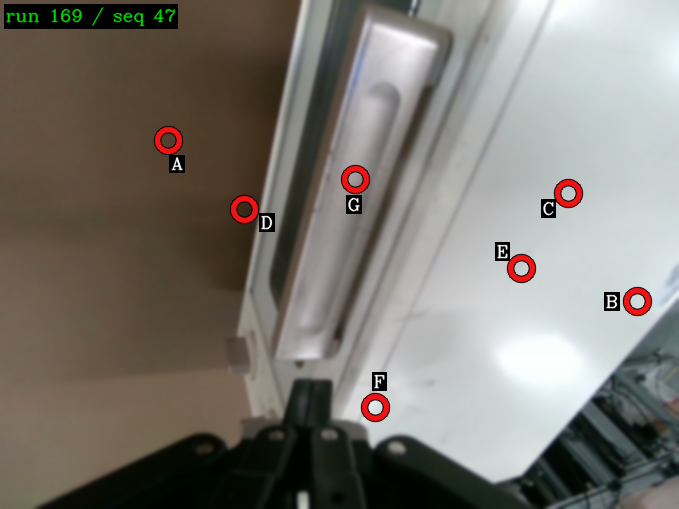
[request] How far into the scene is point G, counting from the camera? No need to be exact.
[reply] 13 centimeters
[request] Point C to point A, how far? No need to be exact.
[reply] 25 centimeters
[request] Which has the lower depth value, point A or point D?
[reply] Point A
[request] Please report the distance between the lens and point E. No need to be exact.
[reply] 16 centimeters
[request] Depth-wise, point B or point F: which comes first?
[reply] Point F
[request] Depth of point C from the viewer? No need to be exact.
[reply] 15 centimeters
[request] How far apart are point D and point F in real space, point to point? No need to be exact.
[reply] 21 centimeters
